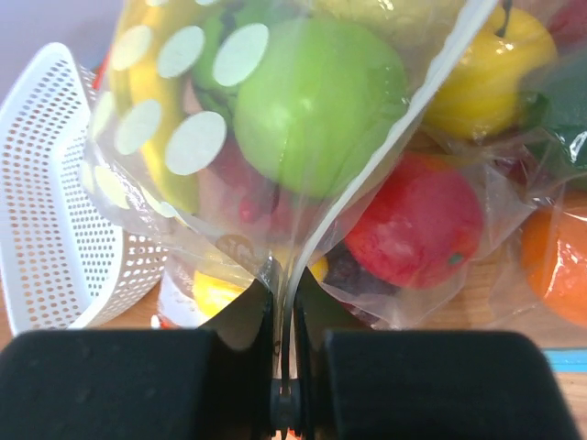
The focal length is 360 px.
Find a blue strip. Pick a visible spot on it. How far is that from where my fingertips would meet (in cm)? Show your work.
Where the fingertips would meet: pixel (287, 267), depth ≈ 14.9 cm
Blue strip: pixel (565, 361), depth ≈ 18.5 cm
Ahead = object depth − fingertip depth = 18.5 − 14.9 = 3.6 cm
Right of the fingertips ≈ 14.7 cm
Down from the fingertips ≈ 5.5 cm
Total distance = √(ahead² + right² + down²) = √(3.6² + 14.7² + 5.5²) = 16.1 cm
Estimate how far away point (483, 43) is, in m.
0.19
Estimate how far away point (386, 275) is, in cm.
20.4
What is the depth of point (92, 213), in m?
0.50
